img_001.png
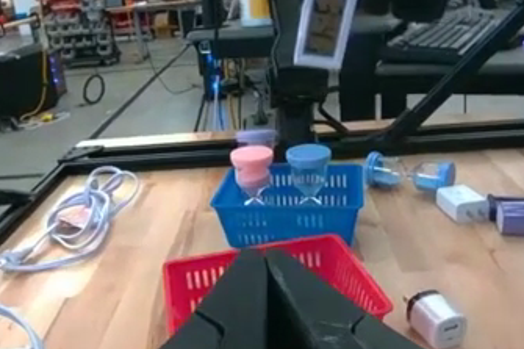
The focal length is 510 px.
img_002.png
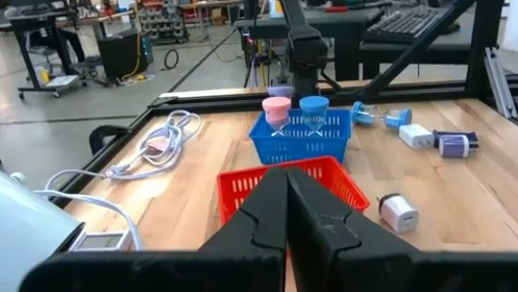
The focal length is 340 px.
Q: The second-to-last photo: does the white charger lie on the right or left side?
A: right
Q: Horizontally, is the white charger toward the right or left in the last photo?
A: right
